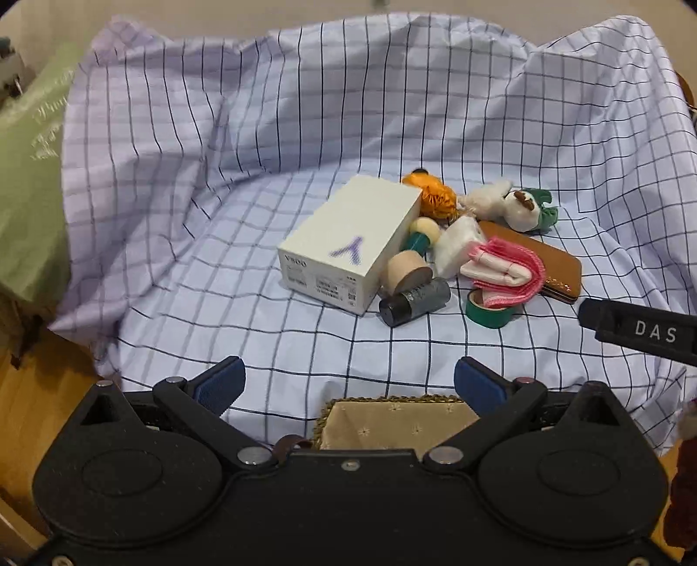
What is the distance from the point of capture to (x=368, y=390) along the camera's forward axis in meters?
0.263

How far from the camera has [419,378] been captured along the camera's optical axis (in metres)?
0.266

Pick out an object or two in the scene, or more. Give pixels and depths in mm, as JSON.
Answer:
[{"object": "green tape roll", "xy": [487, 311], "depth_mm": 282}, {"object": "wooden roll", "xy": [404, 271], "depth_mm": 299}, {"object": "white soft packet", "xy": [455, 245], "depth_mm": 336}, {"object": "checked cloth", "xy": [261, 130], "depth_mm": 451}, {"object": "folded pink-and-white cloth", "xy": [505, 270], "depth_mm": 272}, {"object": "beige lined basket", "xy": [392, 425], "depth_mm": 257}]

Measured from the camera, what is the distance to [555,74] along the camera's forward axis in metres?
0.358

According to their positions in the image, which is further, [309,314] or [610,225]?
[610,225]

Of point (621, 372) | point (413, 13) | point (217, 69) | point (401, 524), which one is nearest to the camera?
point (401, 524)

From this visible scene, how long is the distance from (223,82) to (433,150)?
38.6 centimetres

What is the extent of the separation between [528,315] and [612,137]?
0.388m

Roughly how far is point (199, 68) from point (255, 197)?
272mm

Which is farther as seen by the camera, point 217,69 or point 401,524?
point 217,69

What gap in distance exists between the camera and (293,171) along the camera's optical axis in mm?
523

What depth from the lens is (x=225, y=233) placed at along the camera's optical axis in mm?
397

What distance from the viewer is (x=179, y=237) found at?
384 millimetres

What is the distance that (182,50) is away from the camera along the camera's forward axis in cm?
37.6

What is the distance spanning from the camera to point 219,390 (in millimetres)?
110

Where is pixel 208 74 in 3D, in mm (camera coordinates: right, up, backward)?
(-251, 366, -437)

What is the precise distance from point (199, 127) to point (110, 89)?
17.0 centimetres

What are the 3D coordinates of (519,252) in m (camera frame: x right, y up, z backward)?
(0.154, 0.029, -0.271)
